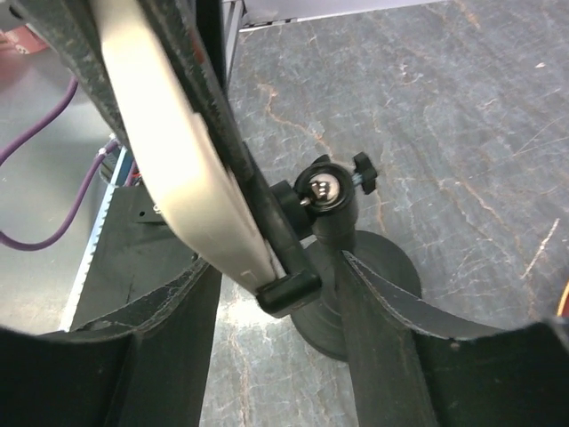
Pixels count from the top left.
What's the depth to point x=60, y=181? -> 435 millimeters
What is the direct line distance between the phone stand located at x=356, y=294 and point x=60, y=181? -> 449 millimeters
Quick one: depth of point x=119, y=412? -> 63 millimeters
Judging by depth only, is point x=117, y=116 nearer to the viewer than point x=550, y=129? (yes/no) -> yes
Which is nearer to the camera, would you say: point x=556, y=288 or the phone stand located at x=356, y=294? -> the phone stand located at x=356, y=294
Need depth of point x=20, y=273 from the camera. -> 376 millimeters
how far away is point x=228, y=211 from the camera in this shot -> 68 millimeters
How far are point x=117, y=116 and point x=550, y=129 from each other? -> 415 millimeters
